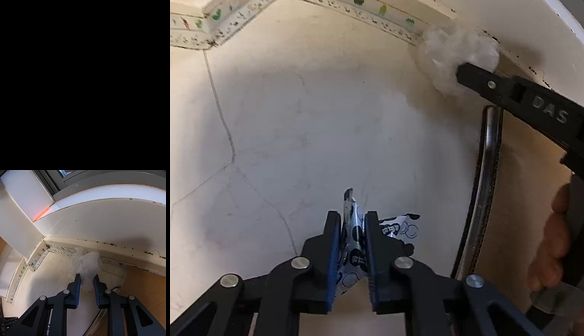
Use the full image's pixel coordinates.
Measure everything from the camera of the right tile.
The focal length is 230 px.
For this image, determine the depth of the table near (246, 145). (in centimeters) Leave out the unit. 12.5
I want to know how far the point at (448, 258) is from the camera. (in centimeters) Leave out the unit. 14.5
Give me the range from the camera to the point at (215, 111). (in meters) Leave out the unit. 0.123
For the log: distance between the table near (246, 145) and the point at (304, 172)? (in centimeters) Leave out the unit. 4.0
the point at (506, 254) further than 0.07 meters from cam yes
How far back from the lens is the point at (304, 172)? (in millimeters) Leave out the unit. 132
